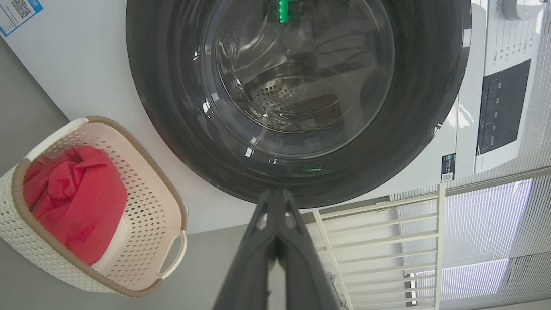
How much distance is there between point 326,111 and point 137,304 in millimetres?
612

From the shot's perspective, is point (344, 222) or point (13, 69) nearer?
point (13, 69)

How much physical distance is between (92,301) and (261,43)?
1.961 feet

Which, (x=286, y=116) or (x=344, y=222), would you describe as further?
(x=344, y=222)

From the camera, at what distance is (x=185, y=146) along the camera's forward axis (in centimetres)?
46.0

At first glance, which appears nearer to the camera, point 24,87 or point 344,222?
point 24,87

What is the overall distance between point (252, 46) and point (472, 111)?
1.356ft

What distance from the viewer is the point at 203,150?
46.6 centimetres

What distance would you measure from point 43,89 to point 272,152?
470 mm

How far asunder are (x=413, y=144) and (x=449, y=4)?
0.203m

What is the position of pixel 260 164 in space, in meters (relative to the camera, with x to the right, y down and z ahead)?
(-0.030, 0.019, 0.493)

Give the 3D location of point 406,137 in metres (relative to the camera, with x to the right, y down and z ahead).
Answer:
(0.225, -0.030, 0.421)

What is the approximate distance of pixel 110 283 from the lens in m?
0.357

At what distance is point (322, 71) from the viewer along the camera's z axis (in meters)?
0.447

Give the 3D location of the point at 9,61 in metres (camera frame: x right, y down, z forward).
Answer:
(-0.506, -0.180, 0.452)

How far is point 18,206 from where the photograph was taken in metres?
0.281

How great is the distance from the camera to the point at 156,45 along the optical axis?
0.388 m

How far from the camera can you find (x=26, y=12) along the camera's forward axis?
40.9cm

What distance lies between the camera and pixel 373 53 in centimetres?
40.6

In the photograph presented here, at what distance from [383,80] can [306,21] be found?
0.161m

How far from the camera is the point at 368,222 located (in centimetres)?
170.7
